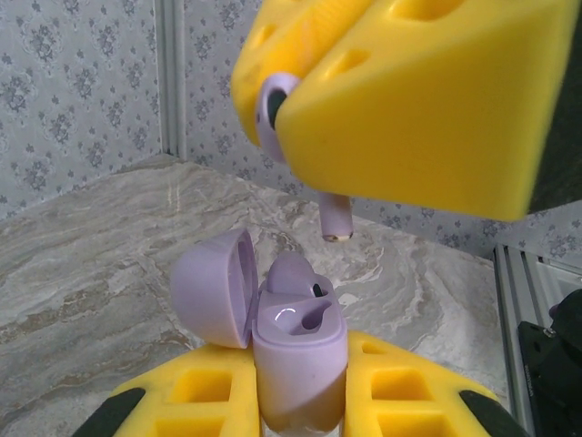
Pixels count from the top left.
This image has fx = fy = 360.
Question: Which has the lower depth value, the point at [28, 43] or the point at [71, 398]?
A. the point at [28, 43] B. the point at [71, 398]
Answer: B.

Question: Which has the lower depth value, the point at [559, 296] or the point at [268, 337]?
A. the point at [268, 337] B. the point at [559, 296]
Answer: A.

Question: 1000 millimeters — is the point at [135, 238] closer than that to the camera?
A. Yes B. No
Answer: A.

